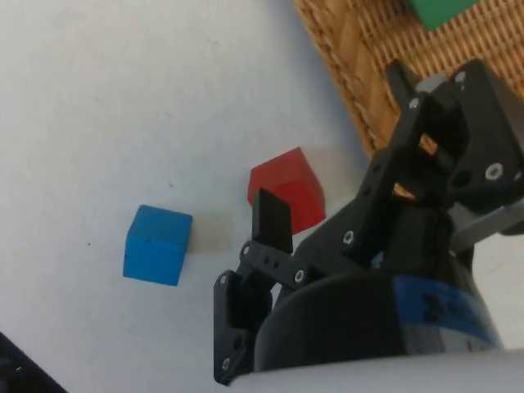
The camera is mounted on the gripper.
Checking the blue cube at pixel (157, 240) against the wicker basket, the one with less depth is the wicker basket.
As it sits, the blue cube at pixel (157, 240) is 50 mm tall.
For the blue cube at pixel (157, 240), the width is 50 mm.
